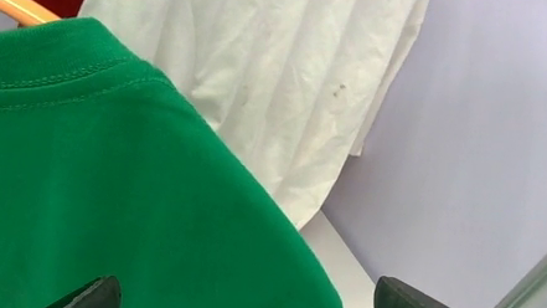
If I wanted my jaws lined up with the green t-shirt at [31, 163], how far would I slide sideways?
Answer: Left 0.077 metres.
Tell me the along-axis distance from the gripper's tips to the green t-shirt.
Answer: Roughly 0.049 metres.
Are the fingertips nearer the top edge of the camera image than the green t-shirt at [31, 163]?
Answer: No.
